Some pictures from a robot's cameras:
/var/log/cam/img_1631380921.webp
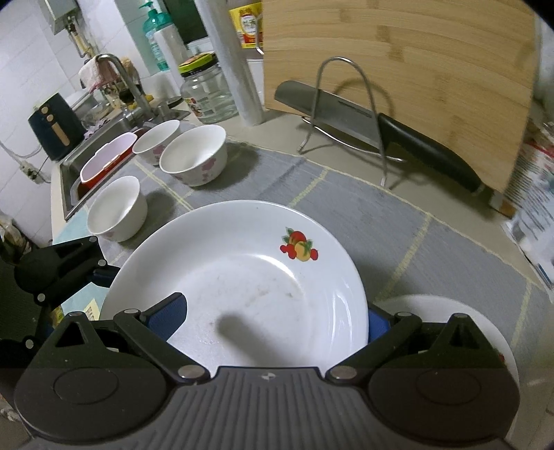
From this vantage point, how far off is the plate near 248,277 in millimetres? 166 millimeters.
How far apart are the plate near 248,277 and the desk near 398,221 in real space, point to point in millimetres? 182 millimeters.
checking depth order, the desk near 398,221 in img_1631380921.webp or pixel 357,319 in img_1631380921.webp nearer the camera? Pixel 357,319 in img_1631380921.webp.
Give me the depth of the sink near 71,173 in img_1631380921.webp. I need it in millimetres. 797 millimeters.
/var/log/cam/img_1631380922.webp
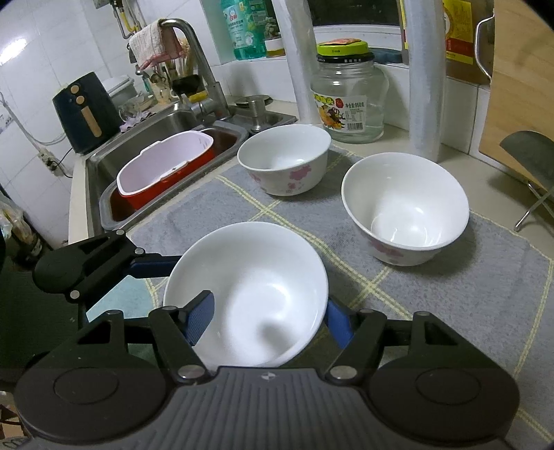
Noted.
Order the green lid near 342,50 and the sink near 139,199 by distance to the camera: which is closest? The green lid.
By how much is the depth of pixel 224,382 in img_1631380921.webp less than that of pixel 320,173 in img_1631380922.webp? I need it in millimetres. 218 millimeters.
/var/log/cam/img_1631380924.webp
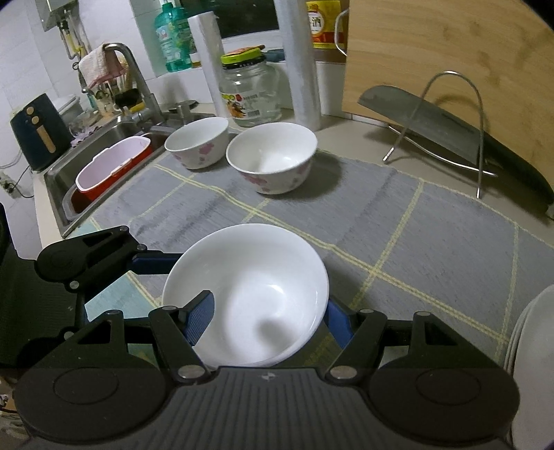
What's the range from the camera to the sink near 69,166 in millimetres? 740 millimeters.
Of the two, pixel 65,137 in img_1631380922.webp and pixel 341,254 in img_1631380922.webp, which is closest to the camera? Pixel 341,254 in img_1631380922.webp.
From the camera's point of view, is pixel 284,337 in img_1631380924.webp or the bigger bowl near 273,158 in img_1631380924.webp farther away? The bigger bowl near 273,158 in img_1631380924.webp.
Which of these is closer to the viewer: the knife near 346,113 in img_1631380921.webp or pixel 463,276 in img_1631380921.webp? Pixel 463,276 in img_1631380921.webp.
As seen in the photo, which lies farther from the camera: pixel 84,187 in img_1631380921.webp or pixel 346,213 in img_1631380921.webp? Pixel 84,187 in img_1631380921.webp.
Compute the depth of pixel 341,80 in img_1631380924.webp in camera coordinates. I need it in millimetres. 376 millimeters.
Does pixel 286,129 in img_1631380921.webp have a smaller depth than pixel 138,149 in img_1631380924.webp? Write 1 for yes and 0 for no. 1
